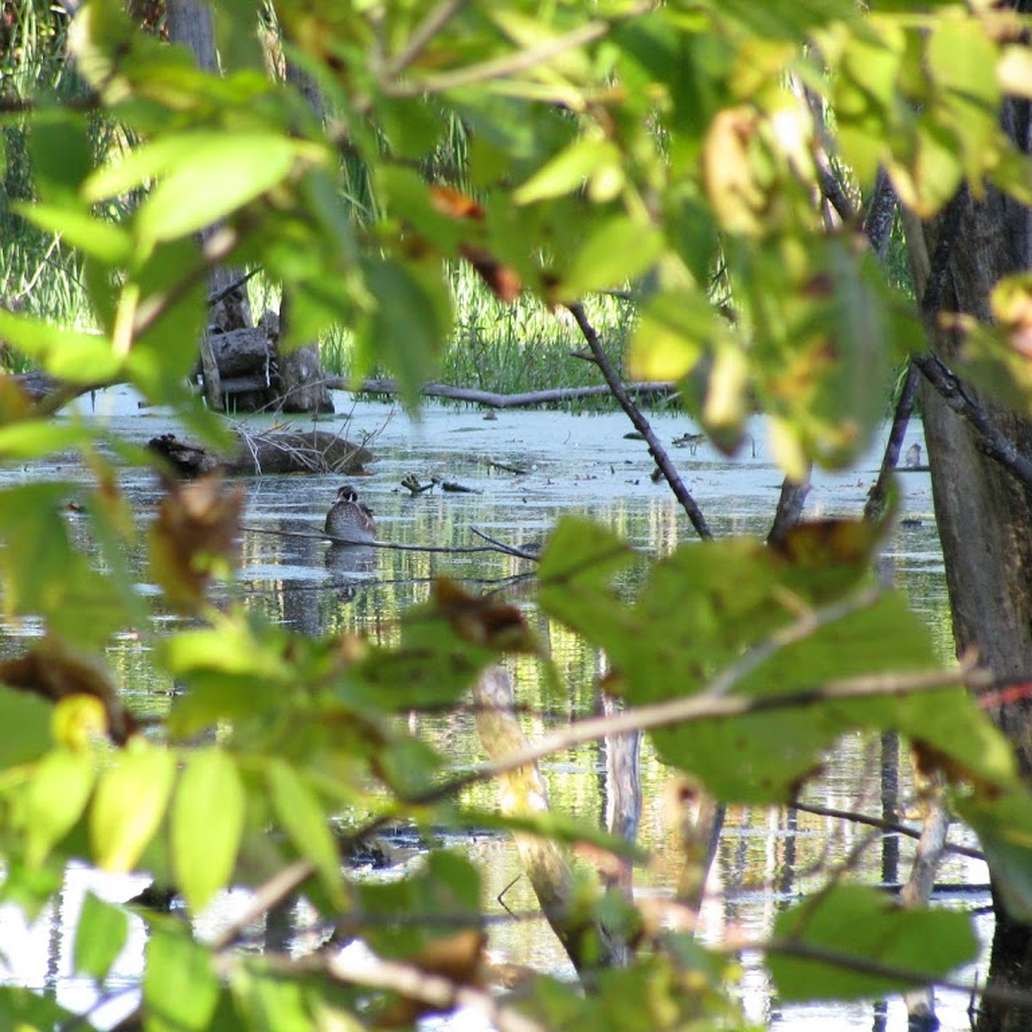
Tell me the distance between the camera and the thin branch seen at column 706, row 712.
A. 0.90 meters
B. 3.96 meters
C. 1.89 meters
C. 1.89 meters

